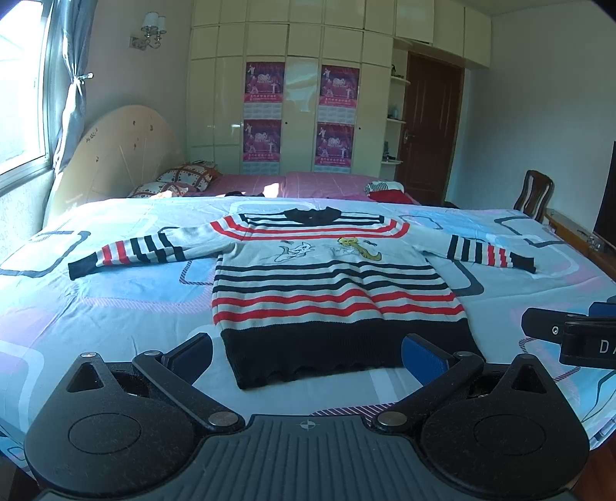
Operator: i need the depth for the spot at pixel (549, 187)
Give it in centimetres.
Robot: 185 centimeters
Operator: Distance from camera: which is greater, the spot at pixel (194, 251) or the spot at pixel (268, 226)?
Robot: the spot at pixel (268, 226)
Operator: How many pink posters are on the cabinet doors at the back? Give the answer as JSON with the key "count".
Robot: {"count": 4}
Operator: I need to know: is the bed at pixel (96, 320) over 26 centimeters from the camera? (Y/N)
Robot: Y
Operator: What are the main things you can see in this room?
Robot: Bed, striped sweater, pillows, cabinets, posters, wall lamp, door, chair, window, curtain, robot gripper
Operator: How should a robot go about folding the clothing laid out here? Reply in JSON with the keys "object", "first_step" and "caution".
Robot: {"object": "striped long-sleeved sweater", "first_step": "fold each outstretched sleeve in across the body", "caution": "pinch the knit gently and avoid grabbing the bedsheet underneath"}
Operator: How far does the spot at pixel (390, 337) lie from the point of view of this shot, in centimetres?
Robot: 38 centimeters
